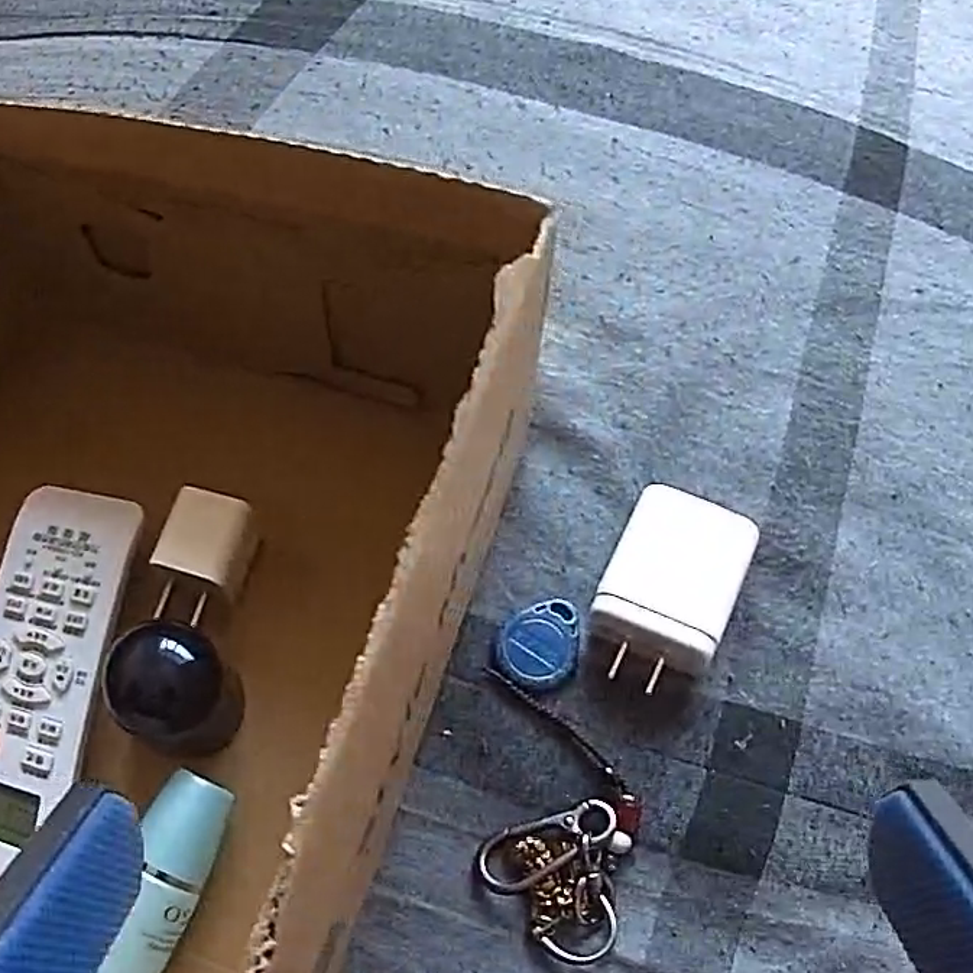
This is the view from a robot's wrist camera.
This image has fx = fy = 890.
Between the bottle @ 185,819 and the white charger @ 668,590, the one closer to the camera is the bottle.
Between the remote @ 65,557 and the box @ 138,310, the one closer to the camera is the remote.
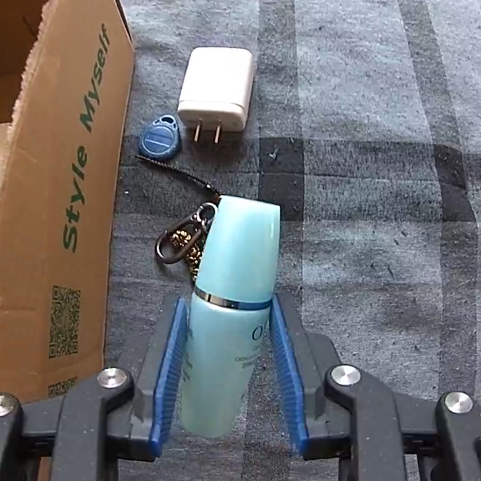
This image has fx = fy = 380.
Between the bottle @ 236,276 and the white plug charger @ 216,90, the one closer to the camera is the bottle.
